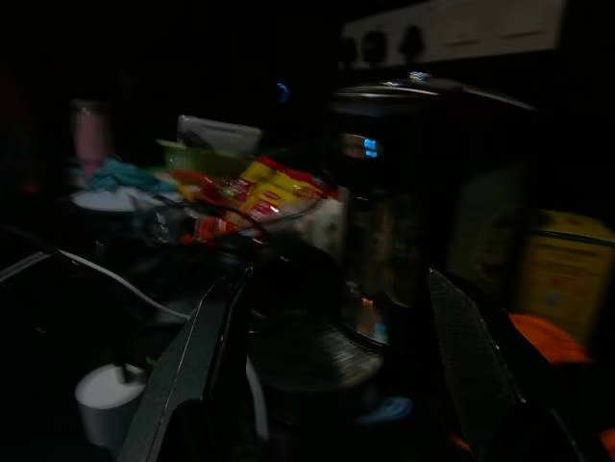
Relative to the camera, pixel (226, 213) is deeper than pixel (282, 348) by 9.9 in.
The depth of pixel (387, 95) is 10.2 in.
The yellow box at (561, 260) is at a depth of 13.7 in.
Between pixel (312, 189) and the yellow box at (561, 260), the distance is 15.4 in.
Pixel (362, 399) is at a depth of 12.1 in.
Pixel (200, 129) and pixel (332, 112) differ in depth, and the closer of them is pixel (332, 112).
